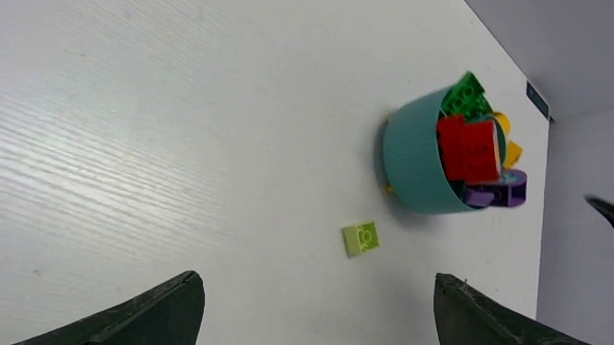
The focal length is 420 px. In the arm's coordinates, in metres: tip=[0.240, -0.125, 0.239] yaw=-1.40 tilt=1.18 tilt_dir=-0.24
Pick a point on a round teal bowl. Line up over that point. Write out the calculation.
Round teal bowl: pixel (414, 168)
Going straight down, the gripper lands at: (117, 285)
Offset right in the picture ≈ 0.274 m
Offset up in the picture ≈ 0.130 m
Picture right, in the arm's axes = (cos(yaw), sin(yaw)) = (cos(-1.40), sin(-1.40)) = (0.170, -0.985)
Picture up, in the arm's axes = (-sin(yaw), cos(yaw)) = (0.985, 0.170)
Move = offset right · picture right + offset up · picture up = 0.274 · (0.170, -0.985) + 0.130 · (0.985, 0.170) = (0.175, -0.248) m
New position = tip + move = (0.240, -0.125) + (0.175, -0.248) = (0.415, -0.373) m
Length of the move = √(0.175² + (-0.248)²) = 0.304 m
Lined up to begin with (within 0.02 m)? 0.304 ≥ 0.02, so no
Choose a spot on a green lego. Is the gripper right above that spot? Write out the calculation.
Green lego: pixel (359, 236)
Going straight down, the gripper lands at: (117, 285)
Offset right in the picture ≈ 0.237 m
Offset up in the picture ≈ 0.056 m
Picture right, in the arm's axes = (cos(yaw), sin(yaw)) = (cos(-1.40), sin(-1.40)) = (0.170, -0.985)
Picture up, in the arm's axes = (-sin(yaw), cos(yaw)) = (0.985, 0.170)
Move = offset right · picture right + offset up · picture up = 0.237 · (0.170, -0.985) + 0.056 · (0.985, 0.170) = (0.095, -0.224) m
New position = tip + move = (0.240, -0.125) + (0.095, -0.224) = (0.335, -0.349) m
Length of the move = √(0.095² + (-0.224)²) = 0.243 m
Lined up (within 0.02 m)? 0.243 ≥ 0.02, so no
